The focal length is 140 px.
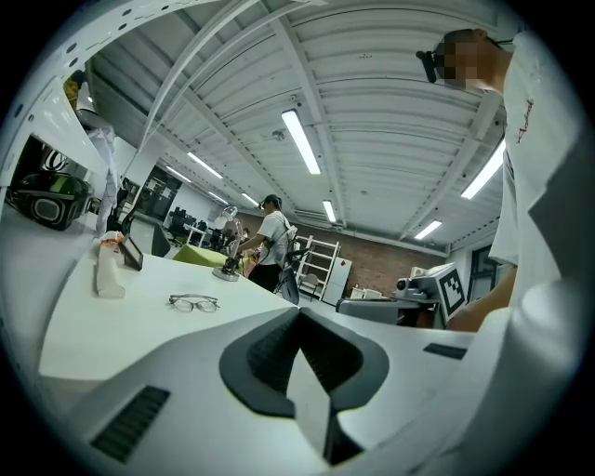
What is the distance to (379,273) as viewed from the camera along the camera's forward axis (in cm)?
429.4

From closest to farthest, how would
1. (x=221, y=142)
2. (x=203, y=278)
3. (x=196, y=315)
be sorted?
1. (x=196, y=315)
2. (x=203, y=278)
3. (x=221, y=142)

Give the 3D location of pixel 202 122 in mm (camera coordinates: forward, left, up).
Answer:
(2113, 1949, 2358)

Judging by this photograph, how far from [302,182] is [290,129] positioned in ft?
6.38

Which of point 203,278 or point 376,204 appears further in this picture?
point 376,204

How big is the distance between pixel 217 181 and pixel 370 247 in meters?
6.12

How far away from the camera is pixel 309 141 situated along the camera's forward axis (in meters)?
1.74

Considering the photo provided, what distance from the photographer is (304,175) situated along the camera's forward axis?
3.17 metres

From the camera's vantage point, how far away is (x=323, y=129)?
1.60 meters

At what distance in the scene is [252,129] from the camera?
218.6 centimetres

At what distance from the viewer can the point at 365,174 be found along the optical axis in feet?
7.87

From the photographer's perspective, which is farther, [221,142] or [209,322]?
[221,142]

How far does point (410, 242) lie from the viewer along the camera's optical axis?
157.71 inches

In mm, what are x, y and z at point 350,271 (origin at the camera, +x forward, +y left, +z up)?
(4643, -1930, -1291)

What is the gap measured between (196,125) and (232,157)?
118.9cm

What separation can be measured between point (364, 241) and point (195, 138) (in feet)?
19.96

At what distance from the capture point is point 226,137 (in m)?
2.29

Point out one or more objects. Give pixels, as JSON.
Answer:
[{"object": "glasses", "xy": [192, 302]}]
